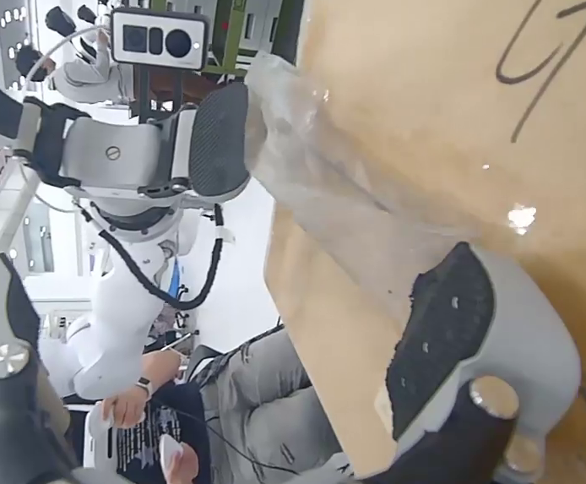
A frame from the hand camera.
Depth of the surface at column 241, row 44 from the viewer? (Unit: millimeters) 1855 millimeters
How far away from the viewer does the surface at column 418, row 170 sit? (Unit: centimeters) 14.1 centimeters
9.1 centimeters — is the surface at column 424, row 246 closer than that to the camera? Nope
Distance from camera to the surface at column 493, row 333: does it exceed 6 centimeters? Yep
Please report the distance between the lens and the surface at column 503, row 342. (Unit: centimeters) 7.8 centimeters
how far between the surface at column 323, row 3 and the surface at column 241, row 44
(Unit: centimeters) 186.6 centimeters
